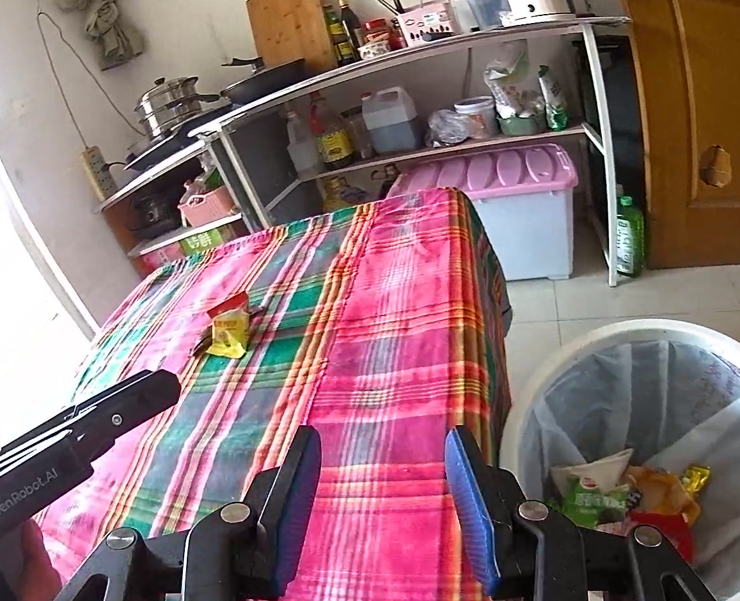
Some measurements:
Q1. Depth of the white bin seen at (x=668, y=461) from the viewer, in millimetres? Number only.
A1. 275

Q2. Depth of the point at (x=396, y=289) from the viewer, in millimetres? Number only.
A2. 348

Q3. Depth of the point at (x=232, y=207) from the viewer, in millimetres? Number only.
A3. 1170

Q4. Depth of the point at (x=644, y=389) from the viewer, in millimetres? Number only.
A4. 284

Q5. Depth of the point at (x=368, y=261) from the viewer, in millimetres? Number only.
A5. 412

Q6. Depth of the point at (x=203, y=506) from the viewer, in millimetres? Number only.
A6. 221

